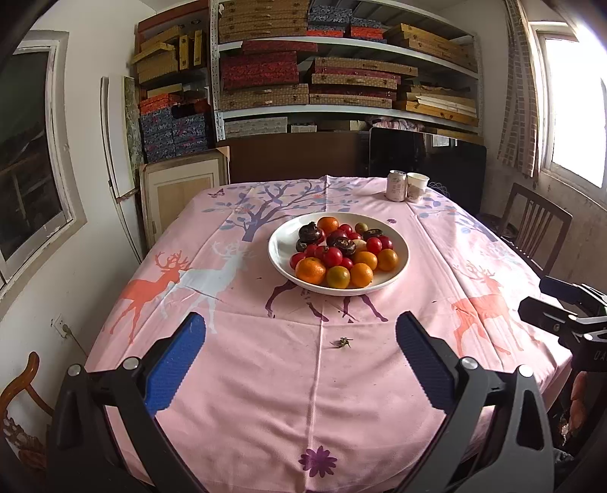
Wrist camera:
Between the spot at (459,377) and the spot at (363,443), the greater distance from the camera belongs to the spot at (363,443).
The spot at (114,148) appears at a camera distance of 1010 millimeters.
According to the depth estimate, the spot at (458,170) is 1299 millimeters from the camera.
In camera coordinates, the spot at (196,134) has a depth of 1318 millimeters.
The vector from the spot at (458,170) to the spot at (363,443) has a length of 1721 millimeters.
